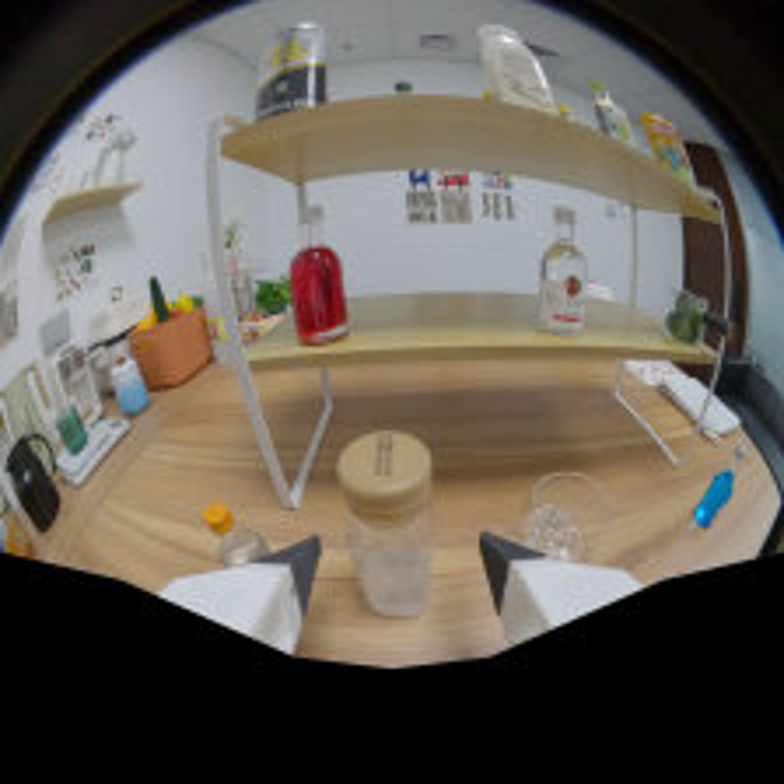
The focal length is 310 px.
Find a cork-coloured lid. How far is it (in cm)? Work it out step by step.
Pixel: (386, 477)
Edges: (341, 479), (428, 479)
Size in the image = 428 - 341 = 87 px
Physical size ≈ 3.3 cm
Distance from the camera = focal length × physical size / size in the image = 310 × 3.3 / 87 = 11.8 cm
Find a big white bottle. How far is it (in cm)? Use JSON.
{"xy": [565, 271], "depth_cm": 17.9}
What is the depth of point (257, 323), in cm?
61.3
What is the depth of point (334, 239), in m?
1.794
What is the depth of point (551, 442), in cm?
34.0
